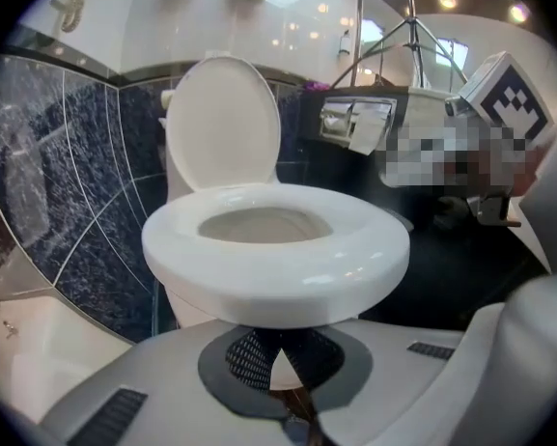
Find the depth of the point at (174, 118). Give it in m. It's roughly 0.312m from the lens.
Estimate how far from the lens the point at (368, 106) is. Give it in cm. The depth is 35.8cm.
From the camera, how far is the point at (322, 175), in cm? 94.9cm.
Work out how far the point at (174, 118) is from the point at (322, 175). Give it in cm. Around 86.9cm.
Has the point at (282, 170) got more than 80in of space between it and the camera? No.
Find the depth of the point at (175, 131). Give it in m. About 0.328m.
